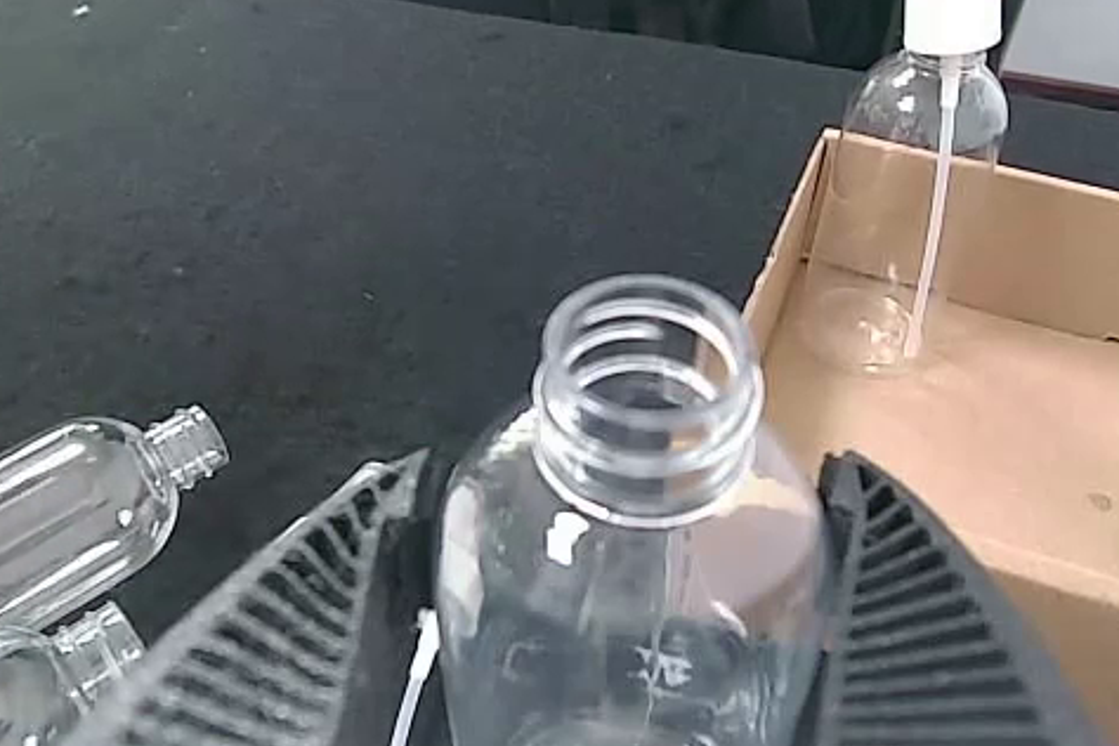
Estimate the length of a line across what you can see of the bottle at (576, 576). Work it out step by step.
Real span ≈ 4.1 cm
Endpoints: (437, 576), (827, 576)
Apparent span = 827 - 437 = 390 px
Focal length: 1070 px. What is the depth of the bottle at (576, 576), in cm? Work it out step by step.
Depth = focal length * real span / apparent span = 1070 * 4.1 / 390 = 11.2 cm
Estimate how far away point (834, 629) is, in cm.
9.7
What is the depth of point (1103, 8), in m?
1.34
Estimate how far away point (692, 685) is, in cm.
10.7
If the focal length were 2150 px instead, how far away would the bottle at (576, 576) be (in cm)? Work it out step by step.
Depth = focal length * real span / apparent span = 2150 * 4.1 / 390 = 22.6 cm
